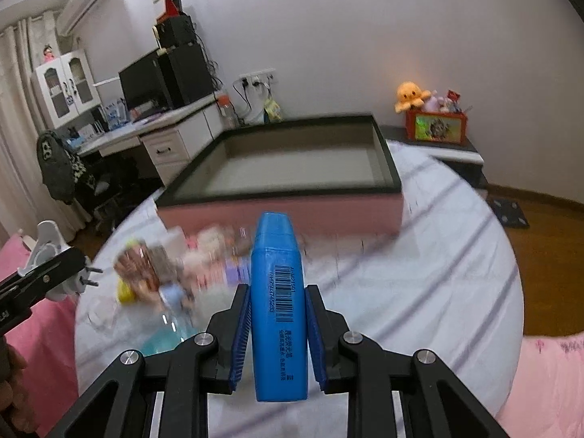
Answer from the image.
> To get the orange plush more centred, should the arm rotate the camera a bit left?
No
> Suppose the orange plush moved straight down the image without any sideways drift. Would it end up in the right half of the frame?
Yes
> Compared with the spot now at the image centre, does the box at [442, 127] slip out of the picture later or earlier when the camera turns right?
Later
